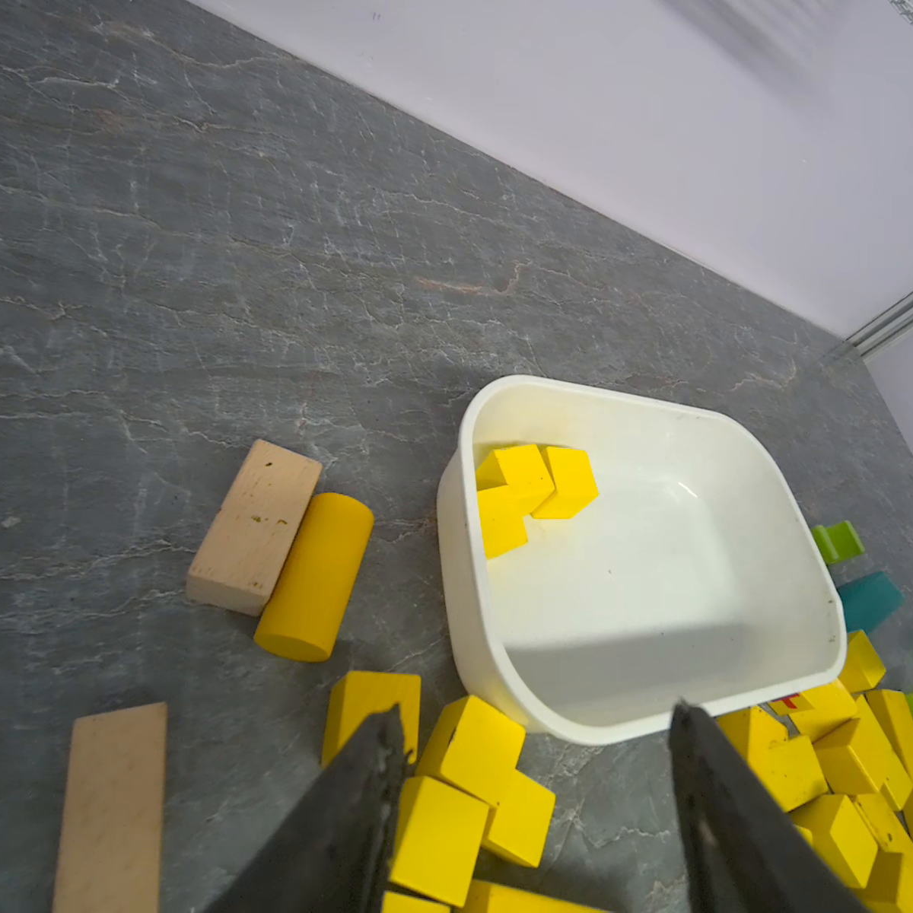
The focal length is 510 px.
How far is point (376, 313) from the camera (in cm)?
32.8
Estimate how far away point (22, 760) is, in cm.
16.4
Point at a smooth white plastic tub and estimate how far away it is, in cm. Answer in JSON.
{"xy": [668, 597], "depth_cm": 33.5}
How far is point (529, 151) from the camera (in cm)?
51.7
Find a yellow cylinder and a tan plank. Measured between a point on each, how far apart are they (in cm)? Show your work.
Yellow cylinder: at (303, 610), depth: about 19.9 cm
Tan plank: at (232, 575), depth: about 19.2 cm
Gap in the image plane: about 2.7 cm
Depth gap = 19.9 - 19.2 = 0.7 cm
Total distance = sqrt(gap in the image plane^2 + depth gap^2) = sqrt(2.7^2 + 0.7^2) = 2.8 cm
